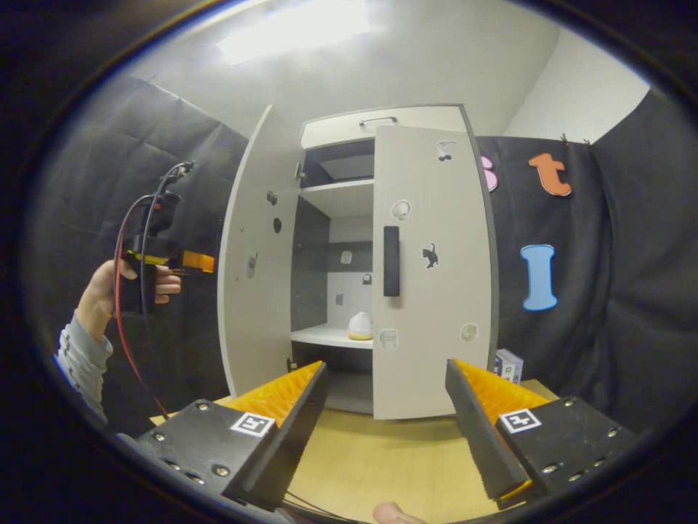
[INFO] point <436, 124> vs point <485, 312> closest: point <485, 312>
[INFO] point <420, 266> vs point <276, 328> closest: point <420, 266>
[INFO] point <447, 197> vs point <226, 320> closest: point <226, 320>
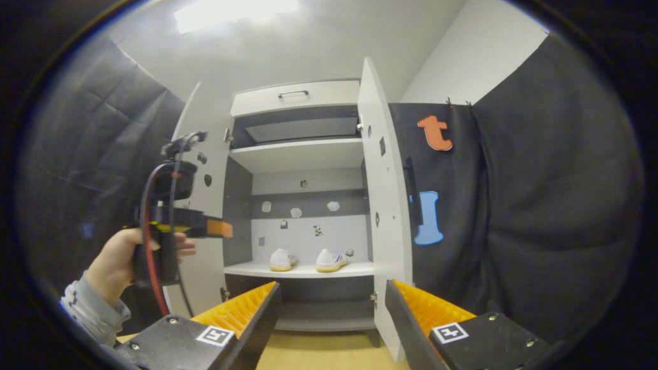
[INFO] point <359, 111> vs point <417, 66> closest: point <359, 111>
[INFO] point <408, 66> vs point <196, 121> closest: point <196, 121>
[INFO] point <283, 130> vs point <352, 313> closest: point <352, 313>
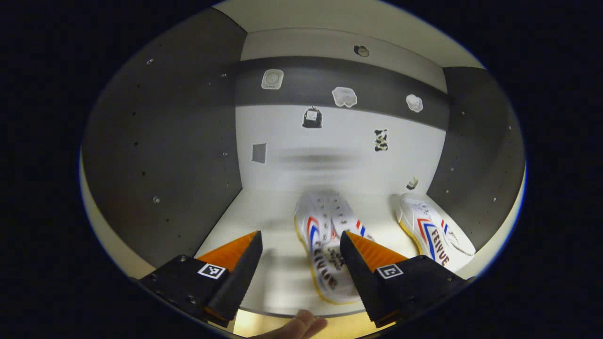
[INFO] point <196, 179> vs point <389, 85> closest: point <196, 179>
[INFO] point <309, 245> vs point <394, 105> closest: point <309, 245>
